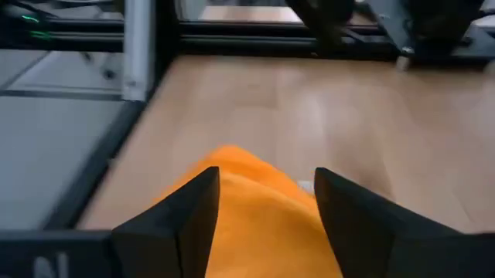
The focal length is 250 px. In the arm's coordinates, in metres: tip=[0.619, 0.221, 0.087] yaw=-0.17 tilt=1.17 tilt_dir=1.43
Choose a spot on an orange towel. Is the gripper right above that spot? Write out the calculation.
Orange towel: at (271, 240)
Where the gripper would land: (272, 252)
Offset right in the image ≈ -0.001 m
Offset up in the image ≈ 0.006 m
Image right, in the arm's axes = (cos(yaw), sin(yaw)) = (cos(-0.17), sin(-0.17)) = (0.986, -0.169)
Image up, in the arm's axes = (-sin(yaw), cos(yaw)) = (0.169, 0.986)
Move = offset right * image right + offset up * image up = -0.001 * (0.986, -0.169) + 0.006 * (0.169, 0.986) = (0.000, 0.006) m
Goal = tip + move = (0.619, 0.221) + (0.000, 0.006) = (0.619, 0.227) m
Length of the move = sqrt(0.000^2 + 0.006^2) = 0.006 m
Lined up (within 0.02 m)? 0.006 < 0.02, so yes
